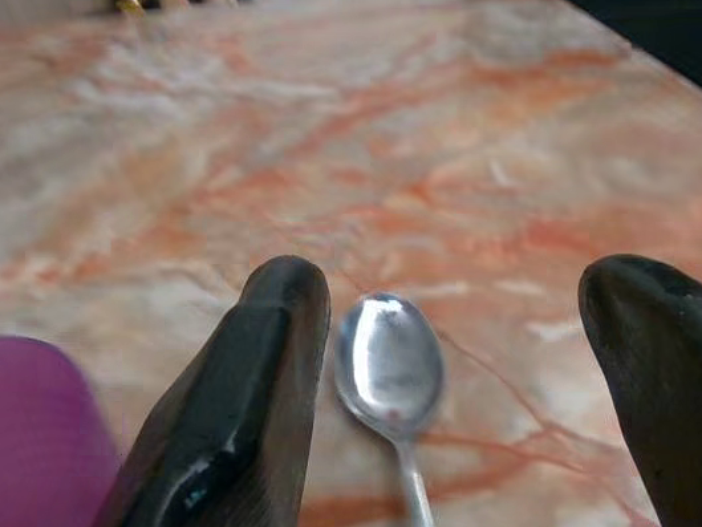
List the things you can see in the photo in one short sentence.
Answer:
A metal spoon and part of a smooth purple object are on a marbled surface, with two dark gripper fingers in front and a small gold-coloured item in the background.
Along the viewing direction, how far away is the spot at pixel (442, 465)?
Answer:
The spot at pixel (442, 465) sits 6.6 inches from the camera.
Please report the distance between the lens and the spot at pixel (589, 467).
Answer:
The photo places the spot at pixel (589, 467) at a depth of 6.3 inches.
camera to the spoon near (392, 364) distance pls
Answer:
The range from the camera to the spoon near (392, 364) is 7.5 inches.
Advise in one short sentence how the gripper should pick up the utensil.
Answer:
Line the fingers up on either side of the spoon's handle, lower them close to the surface, and close gently.
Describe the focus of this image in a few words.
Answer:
Soft and somewhat blurry overall.
